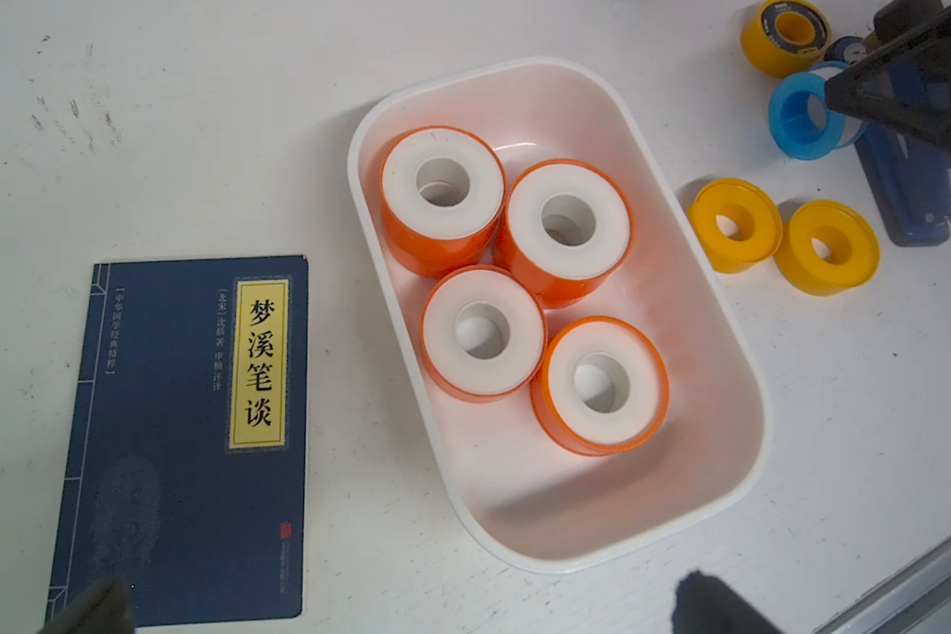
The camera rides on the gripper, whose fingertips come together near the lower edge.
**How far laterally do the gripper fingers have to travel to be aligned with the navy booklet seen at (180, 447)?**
0.130 m left

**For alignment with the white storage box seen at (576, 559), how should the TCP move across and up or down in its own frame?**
0.067 m right / 0.110 m down

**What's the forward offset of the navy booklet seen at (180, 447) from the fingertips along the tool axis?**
0.167 m

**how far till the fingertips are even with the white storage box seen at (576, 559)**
0.097 m

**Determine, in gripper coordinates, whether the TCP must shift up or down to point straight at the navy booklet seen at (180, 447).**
down

